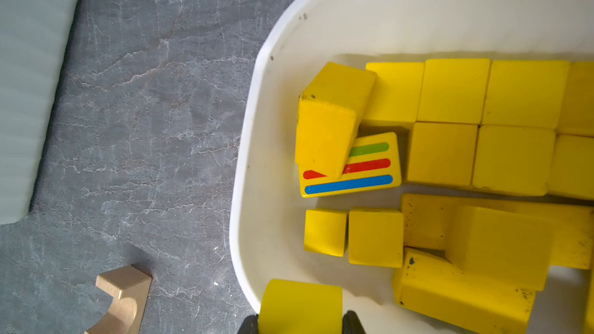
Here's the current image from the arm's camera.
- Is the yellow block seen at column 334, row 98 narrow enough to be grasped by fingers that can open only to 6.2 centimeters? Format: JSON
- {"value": true}
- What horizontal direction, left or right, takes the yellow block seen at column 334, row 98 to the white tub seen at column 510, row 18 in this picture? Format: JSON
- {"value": "right"}
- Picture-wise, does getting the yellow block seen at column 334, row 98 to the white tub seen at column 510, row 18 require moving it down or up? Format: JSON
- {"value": "up"}
